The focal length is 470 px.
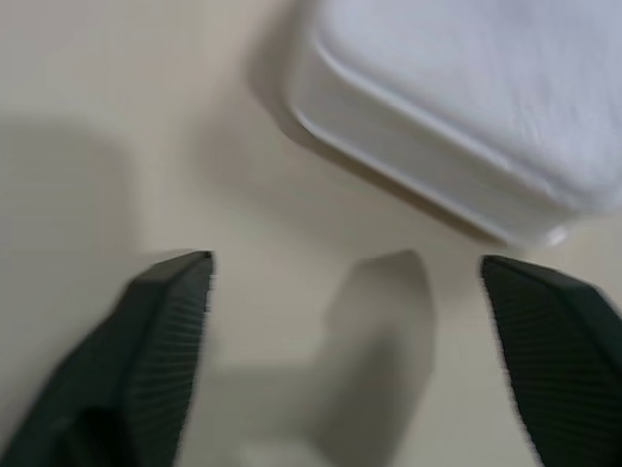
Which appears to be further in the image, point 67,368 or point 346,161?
point 346,161

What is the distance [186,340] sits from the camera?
0.08m

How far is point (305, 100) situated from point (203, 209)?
33 mm

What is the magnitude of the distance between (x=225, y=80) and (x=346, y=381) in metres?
0.08

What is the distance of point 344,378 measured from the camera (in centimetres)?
10.4

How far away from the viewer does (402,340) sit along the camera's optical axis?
0.11m

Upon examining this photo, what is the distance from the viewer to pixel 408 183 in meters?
0.11

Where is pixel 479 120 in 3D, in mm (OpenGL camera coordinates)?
(33, 23, -93)

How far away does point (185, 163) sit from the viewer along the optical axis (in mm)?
109

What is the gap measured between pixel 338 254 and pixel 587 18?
0.274 ft

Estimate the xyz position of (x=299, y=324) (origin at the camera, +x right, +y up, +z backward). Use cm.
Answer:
(-0.3, -2.0, -10.5)

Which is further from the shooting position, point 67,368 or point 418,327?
point 418,327

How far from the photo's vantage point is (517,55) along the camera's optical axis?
0.10m

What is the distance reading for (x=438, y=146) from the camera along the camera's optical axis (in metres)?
0.10

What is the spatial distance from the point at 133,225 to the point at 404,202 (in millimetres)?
65

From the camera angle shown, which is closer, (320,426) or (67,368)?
(67,368)

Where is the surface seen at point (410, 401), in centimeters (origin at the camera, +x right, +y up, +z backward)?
(2.2, -3.8, -10.6)

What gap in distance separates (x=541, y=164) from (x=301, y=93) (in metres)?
0.05

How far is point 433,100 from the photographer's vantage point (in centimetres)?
9.2

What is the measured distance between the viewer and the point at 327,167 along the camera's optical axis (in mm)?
119

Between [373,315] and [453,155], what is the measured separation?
4.1 cm
